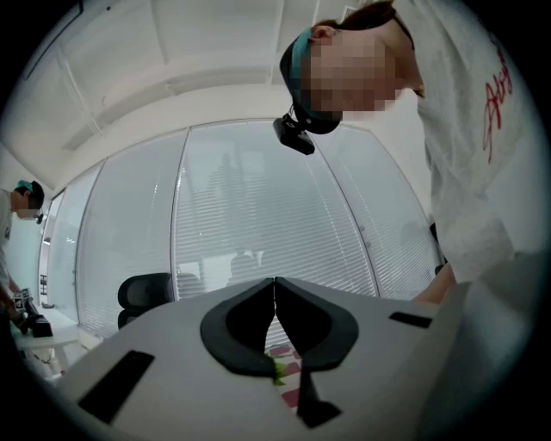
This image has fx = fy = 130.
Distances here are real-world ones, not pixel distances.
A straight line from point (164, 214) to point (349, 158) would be 1.469 m long.
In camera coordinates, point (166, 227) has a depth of 0.606 m.
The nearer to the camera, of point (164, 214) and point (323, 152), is point (164, 214).
